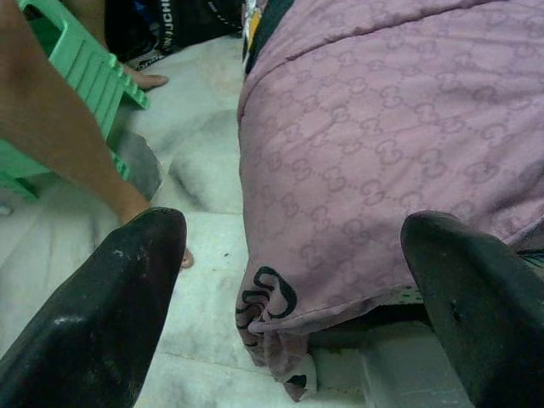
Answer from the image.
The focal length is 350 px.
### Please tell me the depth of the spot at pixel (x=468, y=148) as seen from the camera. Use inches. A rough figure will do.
7 inches

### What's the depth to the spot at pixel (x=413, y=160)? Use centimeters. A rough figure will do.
17 centimeters

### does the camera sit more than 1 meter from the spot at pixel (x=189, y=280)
no

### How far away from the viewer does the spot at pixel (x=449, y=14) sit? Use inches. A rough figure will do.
9 inches

